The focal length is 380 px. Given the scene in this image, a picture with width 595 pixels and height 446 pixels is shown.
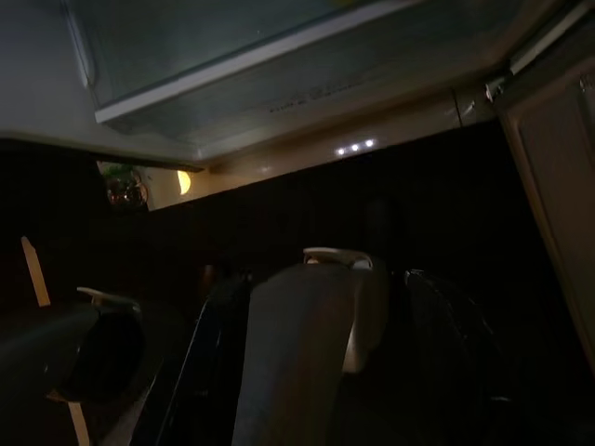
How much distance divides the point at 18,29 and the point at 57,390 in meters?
0.314

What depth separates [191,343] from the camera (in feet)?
0.249

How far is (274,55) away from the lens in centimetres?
35.2

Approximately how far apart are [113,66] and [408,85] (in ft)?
1.250

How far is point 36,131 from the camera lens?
32.2 cm

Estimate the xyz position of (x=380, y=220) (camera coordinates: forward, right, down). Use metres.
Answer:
(0.622, 0.136, 0.005)

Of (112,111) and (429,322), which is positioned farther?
(112,111)

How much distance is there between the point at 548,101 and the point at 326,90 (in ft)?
0.851

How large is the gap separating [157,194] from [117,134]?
1.032 ft

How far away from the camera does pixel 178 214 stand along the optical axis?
0.713 meters

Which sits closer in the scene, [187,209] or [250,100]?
[250,100]

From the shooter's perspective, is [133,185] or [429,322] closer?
[429,322]

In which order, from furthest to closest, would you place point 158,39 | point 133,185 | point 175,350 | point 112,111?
point 133,185
point 158,39
point 112,111
point 175,350

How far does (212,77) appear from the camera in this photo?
14.39 inches

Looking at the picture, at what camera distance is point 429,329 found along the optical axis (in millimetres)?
90

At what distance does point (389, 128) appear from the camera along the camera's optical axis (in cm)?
61.1

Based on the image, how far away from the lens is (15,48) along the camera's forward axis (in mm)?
317

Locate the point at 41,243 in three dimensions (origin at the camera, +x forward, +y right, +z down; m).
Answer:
(0.799, -0.547, 0.056)

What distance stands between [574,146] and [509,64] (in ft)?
0.921

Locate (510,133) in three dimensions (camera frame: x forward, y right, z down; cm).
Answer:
(49.3, 27.9, -11.1)

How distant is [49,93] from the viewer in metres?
0.340

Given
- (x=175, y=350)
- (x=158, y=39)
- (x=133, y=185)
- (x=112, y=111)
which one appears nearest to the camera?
(x=175, y=350)

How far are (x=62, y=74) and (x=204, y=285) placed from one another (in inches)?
17.05
